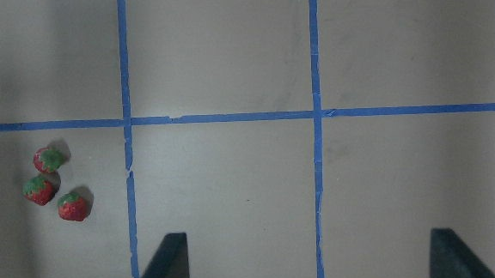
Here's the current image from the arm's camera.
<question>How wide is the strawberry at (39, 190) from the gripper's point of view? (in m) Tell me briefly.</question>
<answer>The strawberry at (39, 190) measures 0.035 meters across.</answer>
